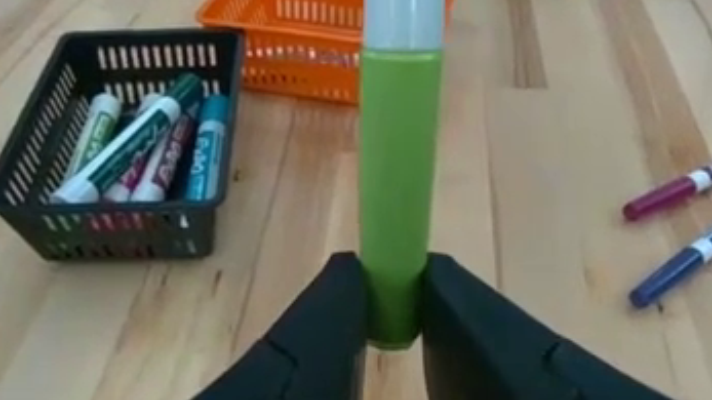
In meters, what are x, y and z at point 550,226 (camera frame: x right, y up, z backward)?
(0.104, -0.014, -0.359)

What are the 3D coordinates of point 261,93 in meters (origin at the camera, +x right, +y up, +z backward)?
(-0.064, 0.072, -0.446)

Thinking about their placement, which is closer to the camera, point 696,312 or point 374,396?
point 374,396

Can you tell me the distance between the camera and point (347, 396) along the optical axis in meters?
0.066

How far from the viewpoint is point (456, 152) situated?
402 mm

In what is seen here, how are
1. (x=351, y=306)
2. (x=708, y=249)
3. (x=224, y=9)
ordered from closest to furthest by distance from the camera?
(x=351, y=306) → (x=708, y=249) → (x=224, y=9)

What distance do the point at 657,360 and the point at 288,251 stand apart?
0.180m

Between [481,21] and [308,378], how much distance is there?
48.6cm

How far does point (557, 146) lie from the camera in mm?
407

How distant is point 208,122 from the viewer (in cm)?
39.1

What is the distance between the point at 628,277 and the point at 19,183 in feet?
0.999

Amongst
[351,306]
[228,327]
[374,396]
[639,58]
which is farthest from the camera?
[639,58]

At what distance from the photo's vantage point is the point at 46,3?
1.758 feet

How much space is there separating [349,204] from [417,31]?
285 mm

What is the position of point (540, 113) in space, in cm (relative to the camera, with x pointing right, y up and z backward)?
(11.9, 5.6, -43.0)

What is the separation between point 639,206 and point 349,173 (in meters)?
0.158

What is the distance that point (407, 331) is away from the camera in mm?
102

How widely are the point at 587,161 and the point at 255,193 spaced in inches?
7.75

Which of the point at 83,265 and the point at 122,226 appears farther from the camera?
the point at 83,265

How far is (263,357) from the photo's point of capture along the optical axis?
0.231 ft

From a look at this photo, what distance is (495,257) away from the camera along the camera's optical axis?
1.126 ft

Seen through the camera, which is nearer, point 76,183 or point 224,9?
point 76,183

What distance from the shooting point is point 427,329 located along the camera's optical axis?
0.099 m
